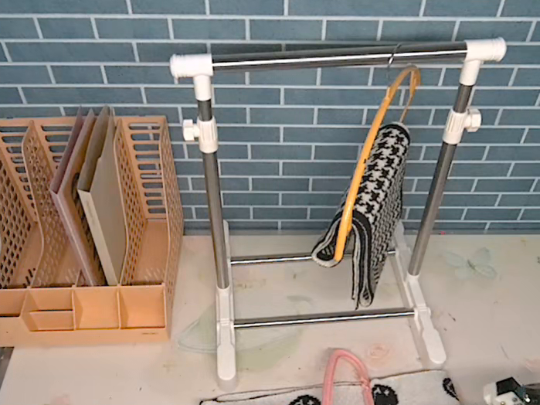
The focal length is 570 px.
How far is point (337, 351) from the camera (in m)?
1.03
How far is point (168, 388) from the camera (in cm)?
99.6
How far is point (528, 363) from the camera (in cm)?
103.1
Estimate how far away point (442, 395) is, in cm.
94.6
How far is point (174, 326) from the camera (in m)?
1.08
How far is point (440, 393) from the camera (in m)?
0.95
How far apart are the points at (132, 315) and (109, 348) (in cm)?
7.6
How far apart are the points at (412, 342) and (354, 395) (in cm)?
16.8
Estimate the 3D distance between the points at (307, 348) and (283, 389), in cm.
10.0
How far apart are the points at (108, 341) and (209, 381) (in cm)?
20.8
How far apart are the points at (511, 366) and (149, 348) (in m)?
0.66
